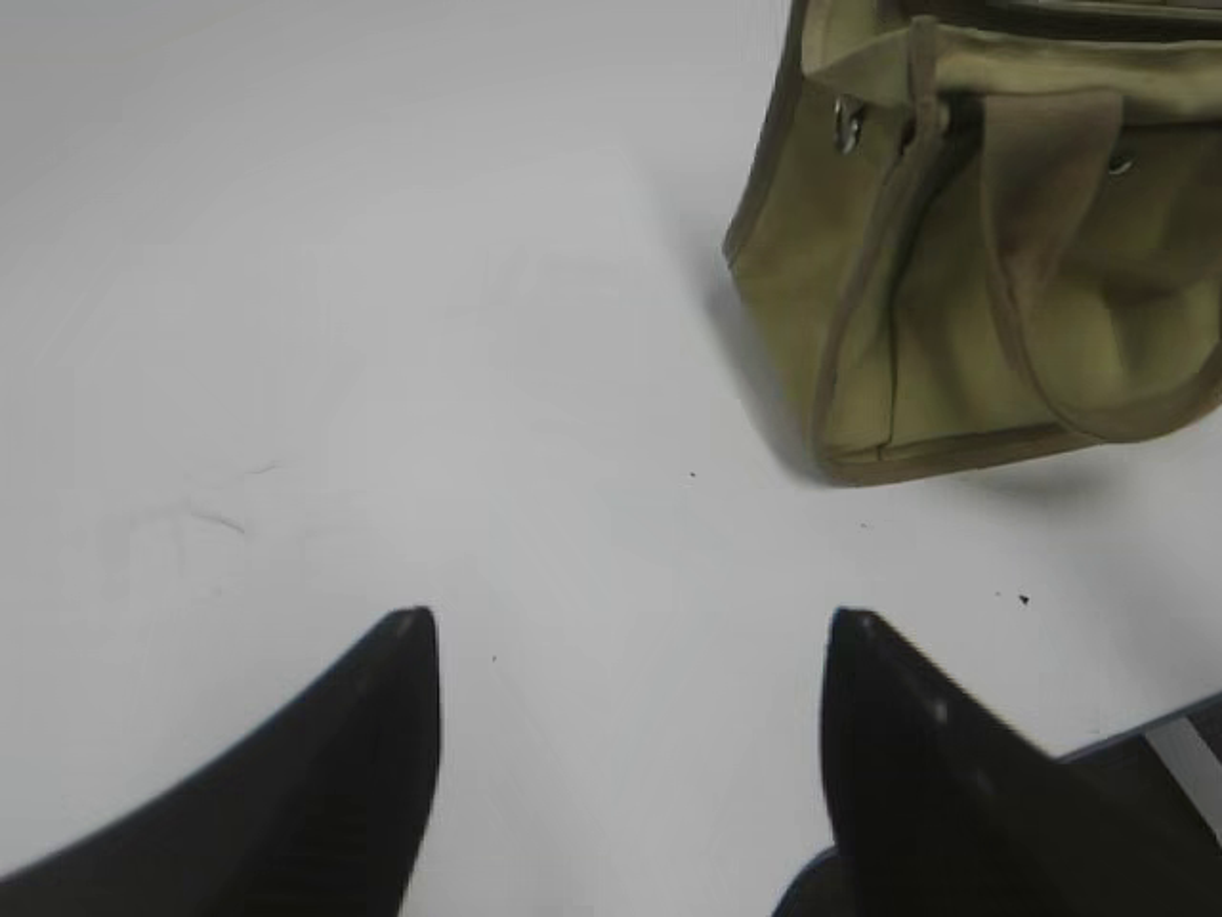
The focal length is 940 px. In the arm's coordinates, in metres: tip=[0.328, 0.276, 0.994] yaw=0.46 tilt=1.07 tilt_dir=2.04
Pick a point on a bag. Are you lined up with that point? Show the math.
Bag: pixel (955, 287)
Going straight down, the gripper lands: below the picture
Gap right in the picture ≈ 0.122 m
Gap up in the picture ≈ 0.217 m
Picture right, in the arm's axes = (cos(yaw), sin(yaw)) = (cos(0.46), sin(0.46)) = (0.896, 0.444)
Picture up, in the arm's axes = (-sin(yaw), cos(yaw)) = (-0.444, 0.896)
Move = gap right × picture right + gap up × picture up = 0.122 × (0.896, 0.444) + 0.217 × (-0.444, 0.896) = (0.013, 0.249) m
Target = tip + move = (0.328, 0.276) + (0.013, 0.249) = (0.341, 0.525) m
Distance to move = √(0.013² + 0.249²) = 0.249 m
Lined up (within 0.02 m)? 0.249 ≥ 0.02, so no
